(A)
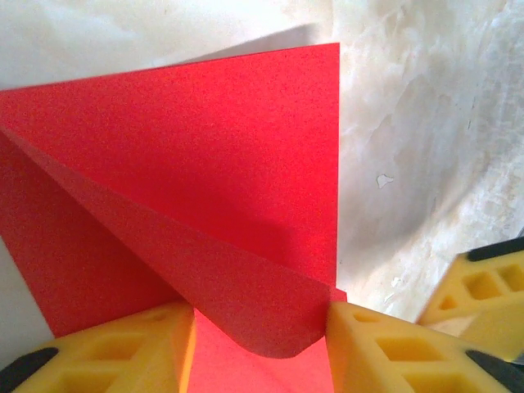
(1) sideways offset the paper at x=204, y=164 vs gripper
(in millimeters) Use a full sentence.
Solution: The lateral offset of the paper at x=204, y=164 from the gripper fingertips is 14 millimetres to the left.
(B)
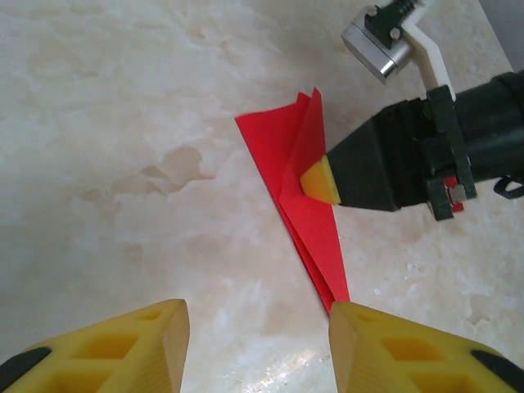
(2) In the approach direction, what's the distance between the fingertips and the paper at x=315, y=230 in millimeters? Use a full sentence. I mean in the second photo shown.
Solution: The along-axis distance from the fingertips to the paper at x=315, y=230 works out to 135 millimetres.
